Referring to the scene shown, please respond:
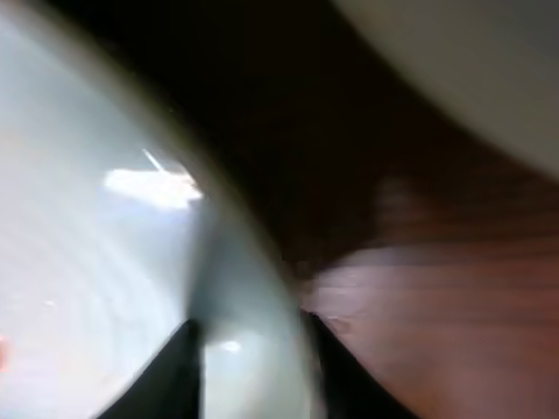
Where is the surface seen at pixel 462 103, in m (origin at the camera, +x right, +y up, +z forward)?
(0.035, 0.021, 0.077)

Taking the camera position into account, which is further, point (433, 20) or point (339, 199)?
point (339, 199)

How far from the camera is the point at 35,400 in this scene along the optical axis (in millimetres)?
134

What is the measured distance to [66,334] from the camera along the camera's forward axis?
0.411 ft

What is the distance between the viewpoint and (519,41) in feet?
0.23

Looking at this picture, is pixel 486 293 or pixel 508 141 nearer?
pixel 508 141

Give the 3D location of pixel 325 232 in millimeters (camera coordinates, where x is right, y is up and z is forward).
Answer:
(11, -6, 99)

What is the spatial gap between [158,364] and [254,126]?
54 millimetres

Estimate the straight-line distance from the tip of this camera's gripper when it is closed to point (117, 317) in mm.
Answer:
52

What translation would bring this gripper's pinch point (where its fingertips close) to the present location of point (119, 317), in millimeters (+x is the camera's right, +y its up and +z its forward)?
(-44, -2, 27)

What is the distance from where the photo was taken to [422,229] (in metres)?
0.09

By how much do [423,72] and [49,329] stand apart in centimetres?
13.8

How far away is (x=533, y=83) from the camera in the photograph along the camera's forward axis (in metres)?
0.07

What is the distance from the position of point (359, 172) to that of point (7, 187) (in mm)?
106

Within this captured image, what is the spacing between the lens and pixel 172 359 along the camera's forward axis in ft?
0.23

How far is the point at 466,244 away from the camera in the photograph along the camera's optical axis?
3.68 inches

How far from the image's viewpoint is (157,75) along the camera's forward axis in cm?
8.5

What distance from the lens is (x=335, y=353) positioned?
73 mm

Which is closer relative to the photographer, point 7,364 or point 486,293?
point 486,293

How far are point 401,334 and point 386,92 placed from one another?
7.0 cm

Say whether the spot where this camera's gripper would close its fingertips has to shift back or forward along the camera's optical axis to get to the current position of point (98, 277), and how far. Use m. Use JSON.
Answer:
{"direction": "forward", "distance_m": 0.024}

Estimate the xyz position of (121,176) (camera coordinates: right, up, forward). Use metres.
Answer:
(-0.046, 0.010, 0.106)

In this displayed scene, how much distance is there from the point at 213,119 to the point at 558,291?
0.298ft

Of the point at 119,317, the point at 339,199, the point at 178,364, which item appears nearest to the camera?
the point at 178,364

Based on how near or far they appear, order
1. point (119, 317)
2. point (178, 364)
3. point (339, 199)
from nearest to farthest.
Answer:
point (178, 364) < point (339, 199) < point (119, 317)

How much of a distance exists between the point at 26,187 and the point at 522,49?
0.13 metres

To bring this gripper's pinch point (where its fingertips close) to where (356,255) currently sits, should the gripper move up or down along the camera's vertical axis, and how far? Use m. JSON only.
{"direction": "up", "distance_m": 0.022}
